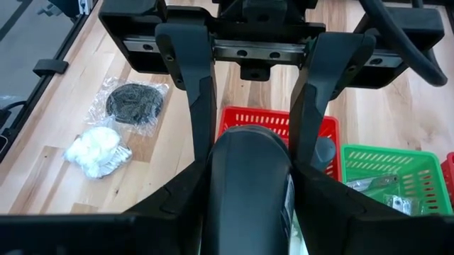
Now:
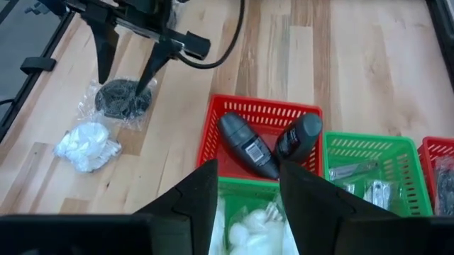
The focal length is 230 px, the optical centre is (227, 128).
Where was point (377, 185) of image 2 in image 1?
[397, 202]
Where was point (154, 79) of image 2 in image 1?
[167, 84]
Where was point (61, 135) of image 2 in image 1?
[71, 139]
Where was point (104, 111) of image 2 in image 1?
[115, 116]
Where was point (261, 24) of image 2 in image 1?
hidden
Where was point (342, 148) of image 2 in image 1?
[360, 161]
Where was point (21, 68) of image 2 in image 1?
[34, 70]
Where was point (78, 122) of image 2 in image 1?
[89, 127]
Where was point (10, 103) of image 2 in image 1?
[22, 105]
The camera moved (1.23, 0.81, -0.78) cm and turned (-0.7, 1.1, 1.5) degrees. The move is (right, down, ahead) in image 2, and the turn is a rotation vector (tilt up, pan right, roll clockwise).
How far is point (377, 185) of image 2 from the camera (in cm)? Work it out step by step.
Match in image 1: (397, 202)
Lens distortion: small
Corrected for the turn = (397, 202) rotated by (0.7, -1.1, -1.5) degrees = (391, 194)
Disparity in x = 391 - 377 = 14 px
Pixels from centre = 391 - 227 = 164 px
Depth = (focal length * move right - pixels from centre * move ahead) / disparity = (230 * 1.23 - 164 * (-0.78)) / 14 = (282.9 - (-127.92)) / 14 = 410.82 / 14 = 29.3 cm
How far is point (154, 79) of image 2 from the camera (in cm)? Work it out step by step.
Match in image 1: (167, 84)
Lens distortion: small
Corrected for the turn = (167, 84) rotated by (0.7, -1.1, -1.5) degrees = (161, 82)
Disparity in x = 161 - 154 = 7 px, too small to triangulate
Depth ≈ 40.7 cm
